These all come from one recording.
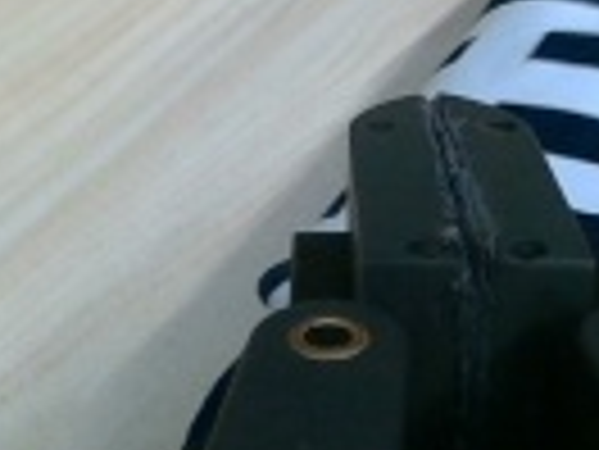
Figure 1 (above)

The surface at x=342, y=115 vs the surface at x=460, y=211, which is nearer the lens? The surface at x=460, y=211.
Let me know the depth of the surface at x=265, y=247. About 21.2 cm.
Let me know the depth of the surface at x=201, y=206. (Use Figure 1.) About 21.5 cm.
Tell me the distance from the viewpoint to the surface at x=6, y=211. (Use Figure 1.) About 21.2 cm.
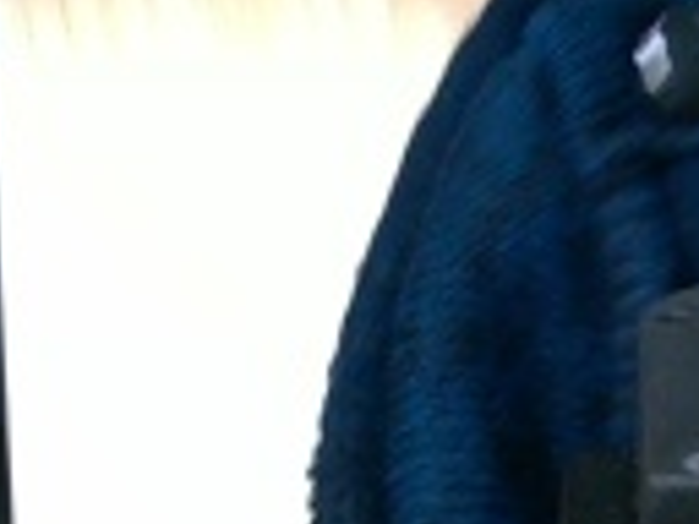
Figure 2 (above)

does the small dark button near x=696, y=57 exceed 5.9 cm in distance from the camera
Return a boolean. True
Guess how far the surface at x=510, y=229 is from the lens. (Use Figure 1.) About 8.5 cm.
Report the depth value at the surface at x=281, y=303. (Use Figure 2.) About 16.3 cm.
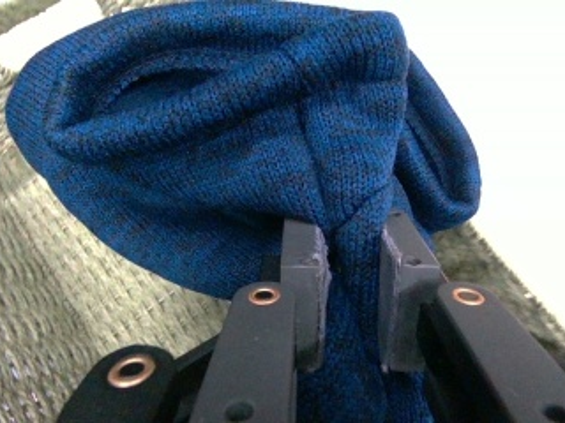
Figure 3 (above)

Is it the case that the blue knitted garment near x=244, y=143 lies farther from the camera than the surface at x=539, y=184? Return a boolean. False
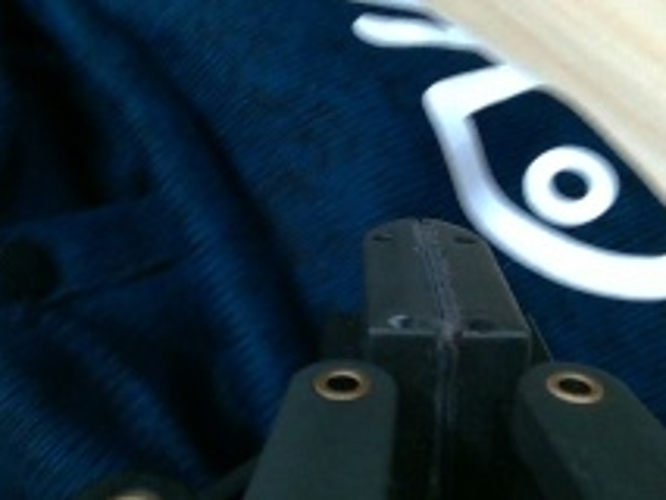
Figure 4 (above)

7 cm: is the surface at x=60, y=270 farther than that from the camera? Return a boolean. True
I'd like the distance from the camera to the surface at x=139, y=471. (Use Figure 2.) About 15.6 cm.
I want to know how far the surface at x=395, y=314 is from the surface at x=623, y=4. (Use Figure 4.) About 23.0 cm.
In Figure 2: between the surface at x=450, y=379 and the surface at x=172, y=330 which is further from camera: The surface at x=172, y=330.
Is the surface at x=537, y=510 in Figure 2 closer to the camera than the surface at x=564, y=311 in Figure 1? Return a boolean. False
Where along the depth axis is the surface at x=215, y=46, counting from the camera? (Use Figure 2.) About 19.6 cm.
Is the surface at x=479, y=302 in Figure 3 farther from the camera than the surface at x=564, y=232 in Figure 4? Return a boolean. False
